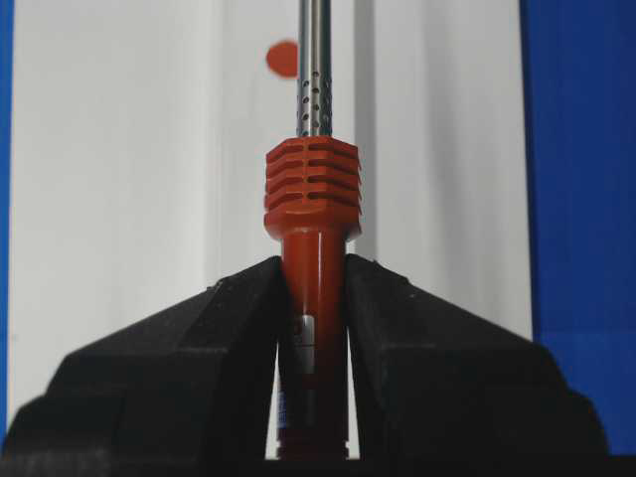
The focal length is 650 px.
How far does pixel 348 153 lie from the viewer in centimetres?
15.6

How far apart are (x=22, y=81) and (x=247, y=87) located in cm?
10.2

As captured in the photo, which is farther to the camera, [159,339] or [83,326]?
[83,326]

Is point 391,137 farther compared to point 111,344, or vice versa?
point 391,137

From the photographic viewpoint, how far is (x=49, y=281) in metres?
0.282

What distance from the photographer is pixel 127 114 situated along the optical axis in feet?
0.960

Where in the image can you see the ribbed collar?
(313, 188)

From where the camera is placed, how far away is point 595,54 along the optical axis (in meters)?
0.316

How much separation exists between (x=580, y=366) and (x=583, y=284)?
38mm

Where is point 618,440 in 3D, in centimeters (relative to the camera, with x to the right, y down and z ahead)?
(14.0, 8.9, 29.6)

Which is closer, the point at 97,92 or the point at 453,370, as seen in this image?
the point at 453,370

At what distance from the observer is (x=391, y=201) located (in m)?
0.297

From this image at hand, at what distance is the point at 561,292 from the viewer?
302 mm

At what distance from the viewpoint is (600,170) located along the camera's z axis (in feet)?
1.016

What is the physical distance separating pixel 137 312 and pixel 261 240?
0.063m

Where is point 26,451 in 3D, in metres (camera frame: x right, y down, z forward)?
(-0.030, 0.021, 0.068)

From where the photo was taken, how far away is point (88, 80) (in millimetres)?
293

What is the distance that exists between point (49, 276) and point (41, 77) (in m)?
0.091
